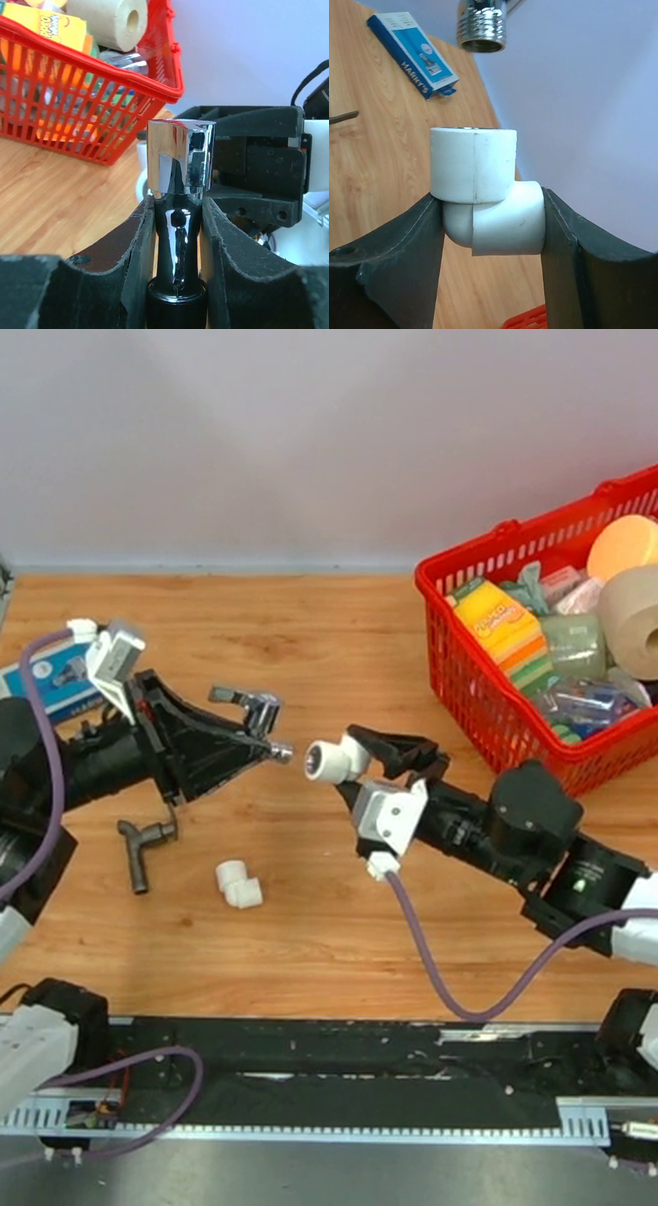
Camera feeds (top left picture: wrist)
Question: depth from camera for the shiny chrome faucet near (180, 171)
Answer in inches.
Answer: About 4.6 in

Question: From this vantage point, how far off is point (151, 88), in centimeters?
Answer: About 43.0 cm

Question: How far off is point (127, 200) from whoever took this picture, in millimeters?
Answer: About 581 mm

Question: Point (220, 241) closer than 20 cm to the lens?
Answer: Yep

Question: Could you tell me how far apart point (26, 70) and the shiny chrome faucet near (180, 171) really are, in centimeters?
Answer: About 38.6 cm

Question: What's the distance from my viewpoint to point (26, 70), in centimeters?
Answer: About 42.1 cm

